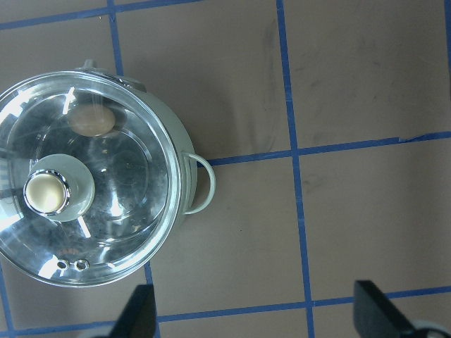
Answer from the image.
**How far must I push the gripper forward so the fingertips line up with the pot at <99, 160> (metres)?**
0.285 m

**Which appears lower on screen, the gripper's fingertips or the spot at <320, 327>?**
The spot at <320, 327>

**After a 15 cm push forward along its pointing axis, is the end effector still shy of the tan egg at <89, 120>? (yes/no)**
Yes

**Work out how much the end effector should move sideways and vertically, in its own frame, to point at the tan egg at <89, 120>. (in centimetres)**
18.7 cm to the left, 9.7 cm up

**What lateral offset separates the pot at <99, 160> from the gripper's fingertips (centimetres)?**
18.5 cm to the left

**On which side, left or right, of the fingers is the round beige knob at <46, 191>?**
Left

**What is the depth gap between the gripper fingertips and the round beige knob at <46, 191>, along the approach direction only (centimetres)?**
14.4 cm

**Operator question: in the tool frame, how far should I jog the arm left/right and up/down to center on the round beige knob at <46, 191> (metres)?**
0.180 m to the left, 0.024 m up

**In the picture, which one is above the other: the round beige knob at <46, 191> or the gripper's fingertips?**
The round beige knob at <46, 191>

